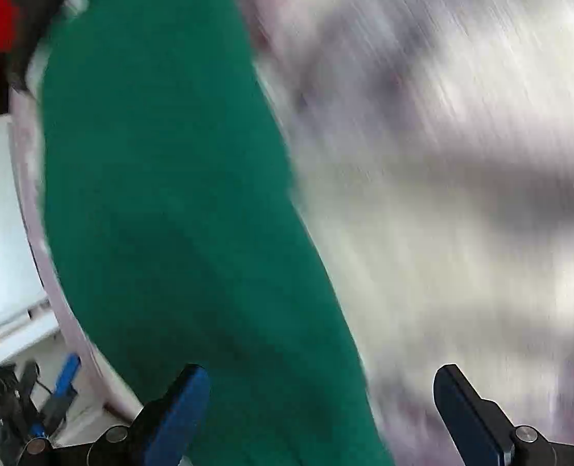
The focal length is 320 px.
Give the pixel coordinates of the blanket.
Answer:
(505, 190)

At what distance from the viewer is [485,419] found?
0.210 ft

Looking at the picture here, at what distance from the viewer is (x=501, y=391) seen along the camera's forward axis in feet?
0.503

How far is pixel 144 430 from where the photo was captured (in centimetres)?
6.9

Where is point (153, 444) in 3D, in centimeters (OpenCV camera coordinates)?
(-3.7, 5.3, 6.4)

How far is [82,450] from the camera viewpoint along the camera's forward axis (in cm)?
5.9

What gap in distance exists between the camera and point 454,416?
0.080 metres

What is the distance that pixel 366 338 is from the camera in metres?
0.199

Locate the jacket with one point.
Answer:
(180, 221)

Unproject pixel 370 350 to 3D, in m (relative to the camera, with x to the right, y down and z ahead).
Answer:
(0.056, 0.079, 0.200)

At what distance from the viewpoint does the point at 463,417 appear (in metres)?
0.074

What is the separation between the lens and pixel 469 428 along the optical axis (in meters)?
0.068
